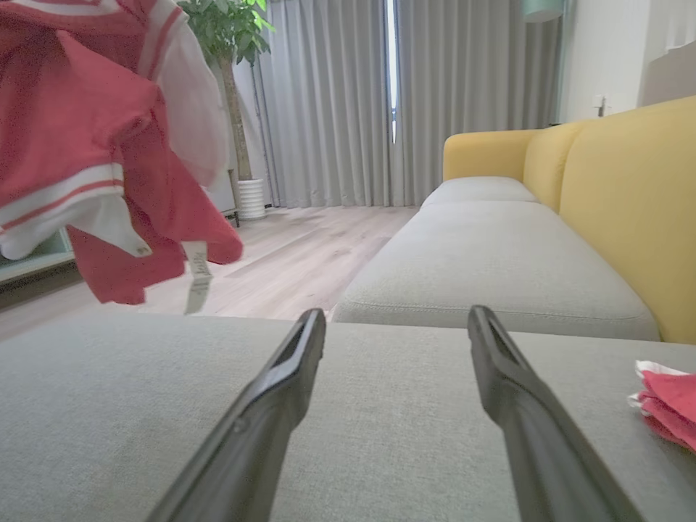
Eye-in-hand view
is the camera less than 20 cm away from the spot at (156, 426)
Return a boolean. False
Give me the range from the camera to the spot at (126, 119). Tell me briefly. Estimated at 22.8 cm.
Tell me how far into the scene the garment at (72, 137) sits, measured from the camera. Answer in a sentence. That's 22.7 cm.
